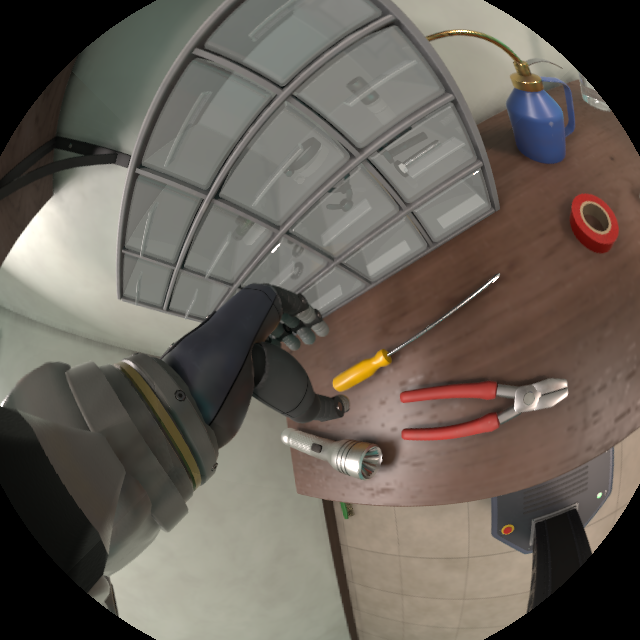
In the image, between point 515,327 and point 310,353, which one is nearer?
point 515,327

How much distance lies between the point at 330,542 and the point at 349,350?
152.1 cm

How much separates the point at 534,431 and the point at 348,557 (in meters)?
1.664

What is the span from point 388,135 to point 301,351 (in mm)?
321

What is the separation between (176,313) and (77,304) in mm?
615

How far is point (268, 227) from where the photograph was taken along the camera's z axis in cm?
17.7

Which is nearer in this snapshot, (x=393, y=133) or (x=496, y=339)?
(x=393, y=133)

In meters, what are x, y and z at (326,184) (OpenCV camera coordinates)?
(0.005, -0.106, 0.147)

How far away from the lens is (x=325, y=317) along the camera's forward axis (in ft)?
1.106

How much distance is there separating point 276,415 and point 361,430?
1048 millimetres

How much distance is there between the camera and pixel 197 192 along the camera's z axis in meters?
0.129

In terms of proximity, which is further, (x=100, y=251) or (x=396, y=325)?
(x=100, y=251)

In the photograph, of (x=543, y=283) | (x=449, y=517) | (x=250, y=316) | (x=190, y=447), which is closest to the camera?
(x=190, y=447)

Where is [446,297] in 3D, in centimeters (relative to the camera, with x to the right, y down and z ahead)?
(13.6, -2.4, 20.5)

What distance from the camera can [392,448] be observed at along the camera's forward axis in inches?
8.06

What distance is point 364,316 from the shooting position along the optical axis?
0.927 feet

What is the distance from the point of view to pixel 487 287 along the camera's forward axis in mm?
172

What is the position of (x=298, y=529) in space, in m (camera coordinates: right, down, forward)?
(-0.124, 1.212, 0.830)

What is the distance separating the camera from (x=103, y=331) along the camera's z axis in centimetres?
55.5

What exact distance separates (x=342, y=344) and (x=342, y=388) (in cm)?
6.4

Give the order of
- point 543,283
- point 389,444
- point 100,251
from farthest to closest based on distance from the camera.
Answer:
1. point 100,251
2. point 389,444
3. point 543,283

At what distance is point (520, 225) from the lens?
14.6 centimetres

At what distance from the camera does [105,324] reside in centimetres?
52.1
